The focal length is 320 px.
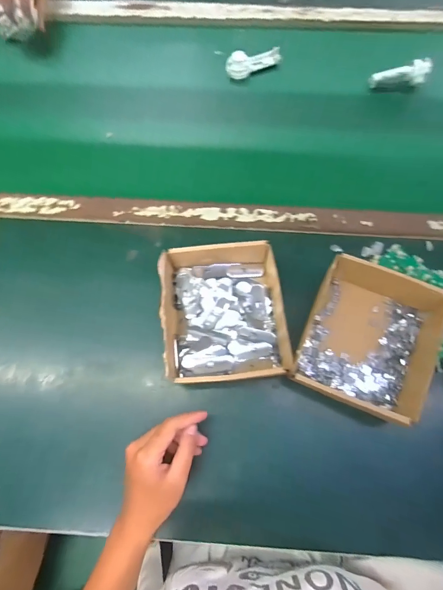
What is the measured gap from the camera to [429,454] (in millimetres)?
381

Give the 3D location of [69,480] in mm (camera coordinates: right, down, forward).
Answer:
(-181, 221, 373)

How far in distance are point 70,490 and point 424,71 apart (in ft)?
2.62

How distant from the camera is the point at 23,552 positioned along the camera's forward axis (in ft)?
2.34

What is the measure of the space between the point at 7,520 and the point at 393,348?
50.1 cm

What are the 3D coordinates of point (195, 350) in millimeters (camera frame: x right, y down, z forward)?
(-32, 70, 402)

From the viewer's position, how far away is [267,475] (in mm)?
430

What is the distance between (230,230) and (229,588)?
1.382 feet

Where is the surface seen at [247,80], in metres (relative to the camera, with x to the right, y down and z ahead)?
(0.047, -0.382, 0.607)

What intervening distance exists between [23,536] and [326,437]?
0.77m

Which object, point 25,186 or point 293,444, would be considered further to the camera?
point 25,186

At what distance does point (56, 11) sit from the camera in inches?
25.43

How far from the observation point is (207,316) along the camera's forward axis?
16.69 inches

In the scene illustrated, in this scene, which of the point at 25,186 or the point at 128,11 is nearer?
the point at 128,11

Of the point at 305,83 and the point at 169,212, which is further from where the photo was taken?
the point at 305,83

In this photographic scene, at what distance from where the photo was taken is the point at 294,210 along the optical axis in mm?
491

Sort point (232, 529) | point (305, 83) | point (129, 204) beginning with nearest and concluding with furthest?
1. point (232, 529)
2. point (129, 204)
3. point (305, 83)

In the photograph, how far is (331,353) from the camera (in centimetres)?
40.9

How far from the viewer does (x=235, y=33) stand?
2.056 ft

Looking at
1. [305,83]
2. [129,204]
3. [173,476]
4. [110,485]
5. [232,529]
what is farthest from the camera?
[305,83]

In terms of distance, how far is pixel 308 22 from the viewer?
626 mm

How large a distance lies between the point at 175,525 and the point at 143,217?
1.375 feet

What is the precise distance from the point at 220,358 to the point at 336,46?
60.1 centimetres
